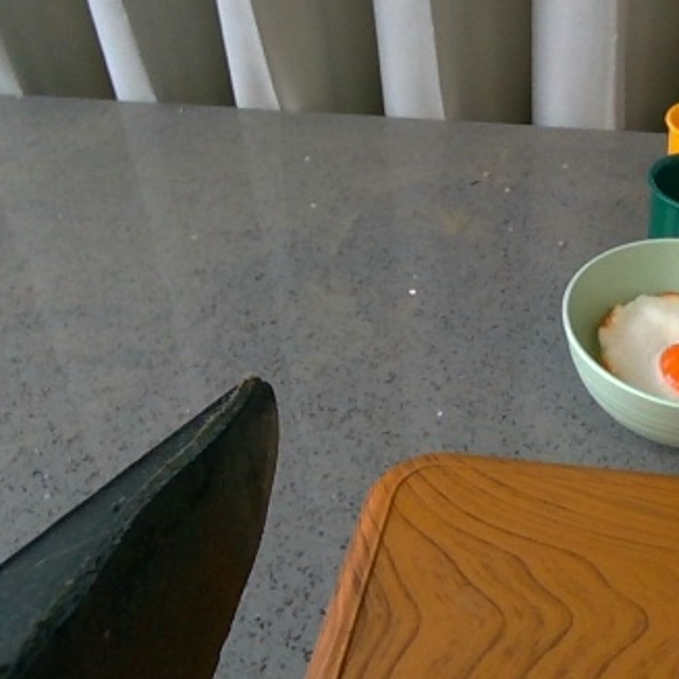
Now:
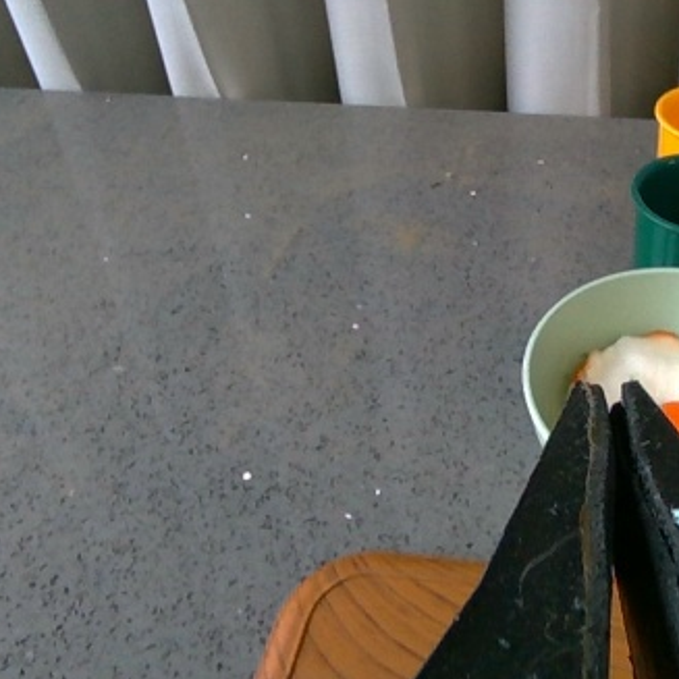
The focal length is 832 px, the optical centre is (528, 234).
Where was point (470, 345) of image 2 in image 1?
[510, 307]
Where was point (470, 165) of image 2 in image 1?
[503, 167]
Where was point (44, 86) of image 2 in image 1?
[122, 97]
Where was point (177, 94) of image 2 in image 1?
[242, 106]
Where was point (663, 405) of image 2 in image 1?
[674, 345]
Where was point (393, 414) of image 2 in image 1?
[449, 357]
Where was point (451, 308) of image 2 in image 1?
[493, 279]
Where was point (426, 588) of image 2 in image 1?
[487, 476]
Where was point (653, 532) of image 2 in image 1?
on the gripper
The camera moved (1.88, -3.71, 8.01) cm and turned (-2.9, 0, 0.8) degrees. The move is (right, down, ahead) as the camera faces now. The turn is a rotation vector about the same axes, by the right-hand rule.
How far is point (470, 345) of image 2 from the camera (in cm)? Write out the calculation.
Match in image 1: (510, 307)
Lens distortion: small
Corrected for the turn = (510, 307) rotated by (2.9, 0, -0.8) degrees = (511, 265)
Disparity in y = 265 - 345 = -80 px
Pixels from centre = 265 - 234 = 31 px
Depth = (focal length * move down - pixels from centre * move ahead) / disparity = (832 * (-3.71) - 31 * 8.01) / (-80) = (-3086.72 - 248.31) / (-80) = -3335.03 / (-80) = 41.7 cm
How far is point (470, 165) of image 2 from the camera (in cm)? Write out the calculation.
Match in image 1: (503, 167)
Lens distortion: small
Corrected for the turn = (503, 167) rotated by (2.9, 0, -0.8) degrees = (502, 125)
Disparity in y = 125 - 165 = -40 px
Pixels from centre = 125 - 234 = -109 px
Depth = (focal length * move down - pixels from centre * move ahead) / disparity = (832 * (-3.71) - (-109) * 8.01) / (-40) = (-3086.72 - (-873.09)) / (-40) = -2213.63 / (-40) = 55.3 cm
